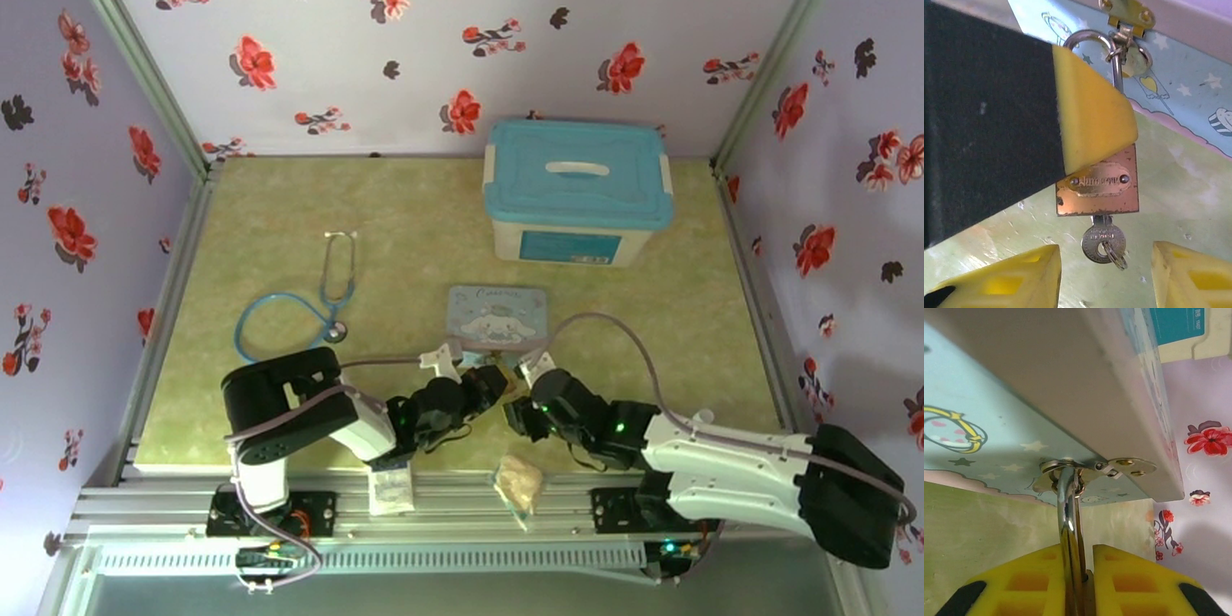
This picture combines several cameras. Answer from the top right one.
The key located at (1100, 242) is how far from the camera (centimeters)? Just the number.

9.1

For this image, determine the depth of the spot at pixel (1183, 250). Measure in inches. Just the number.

3.1

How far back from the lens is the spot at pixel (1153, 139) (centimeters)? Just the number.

15.0

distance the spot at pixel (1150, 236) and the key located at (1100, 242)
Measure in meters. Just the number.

0.054

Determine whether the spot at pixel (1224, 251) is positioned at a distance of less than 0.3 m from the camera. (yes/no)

Yes

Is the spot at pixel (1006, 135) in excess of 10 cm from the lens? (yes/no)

No

